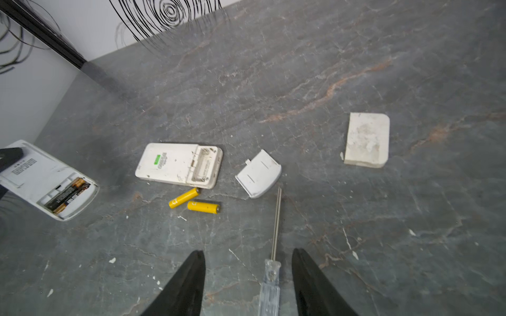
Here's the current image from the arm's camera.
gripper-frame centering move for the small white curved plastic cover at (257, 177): 1 inch right; 1 inch down
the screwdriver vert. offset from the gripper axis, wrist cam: 4 inches down
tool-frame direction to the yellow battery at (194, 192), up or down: down
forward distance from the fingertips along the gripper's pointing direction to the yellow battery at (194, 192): 5 inches
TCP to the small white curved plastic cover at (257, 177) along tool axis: 5 inches
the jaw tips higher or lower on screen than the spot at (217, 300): higher
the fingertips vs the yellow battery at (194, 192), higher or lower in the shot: lower
